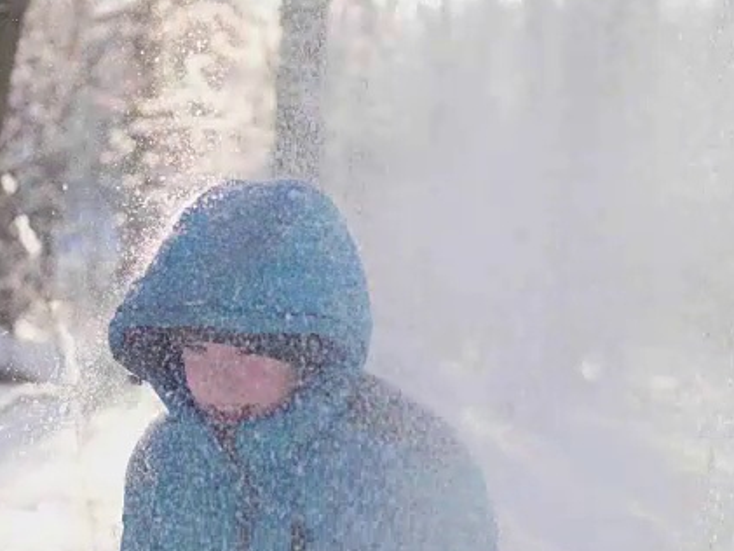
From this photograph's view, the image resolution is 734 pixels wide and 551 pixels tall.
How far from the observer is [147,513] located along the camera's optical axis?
1548 millimetres

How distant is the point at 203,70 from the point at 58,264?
4813 mm

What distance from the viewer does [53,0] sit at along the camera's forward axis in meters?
15.2

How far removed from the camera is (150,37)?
1060 centimetres

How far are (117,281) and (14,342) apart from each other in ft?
3.48

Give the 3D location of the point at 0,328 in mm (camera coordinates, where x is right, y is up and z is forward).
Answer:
(-3360, -489, 11827)

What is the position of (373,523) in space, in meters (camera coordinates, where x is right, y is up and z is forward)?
(0.01, -0.27, 1.44)

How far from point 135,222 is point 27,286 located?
236cm

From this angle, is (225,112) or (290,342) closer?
(290,342)

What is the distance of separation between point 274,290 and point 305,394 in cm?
12

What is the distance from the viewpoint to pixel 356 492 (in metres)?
1.44

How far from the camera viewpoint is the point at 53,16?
14.9 meters

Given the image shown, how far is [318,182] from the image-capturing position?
454cm

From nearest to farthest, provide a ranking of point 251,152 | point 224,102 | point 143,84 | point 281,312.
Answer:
point 281,312 < point 251,152 < point 224,102 < point 143,84

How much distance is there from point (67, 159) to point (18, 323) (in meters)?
1.84

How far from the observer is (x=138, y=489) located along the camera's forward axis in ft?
5.14

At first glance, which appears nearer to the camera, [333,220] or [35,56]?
[333,220]

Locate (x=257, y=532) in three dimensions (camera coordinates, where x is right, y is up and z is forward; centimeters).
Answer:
(-12, -29, 147)

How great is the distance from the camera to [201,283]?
1.48 metres

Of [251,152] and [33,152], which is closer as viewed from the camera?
[251,152]

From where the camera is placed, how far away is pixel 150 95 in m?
10.2

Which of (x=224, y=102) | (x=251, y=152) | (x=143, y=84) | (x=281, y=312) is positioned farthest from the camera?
(x=143, y=84)

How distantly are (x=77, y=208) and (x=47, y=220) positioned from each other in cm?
99
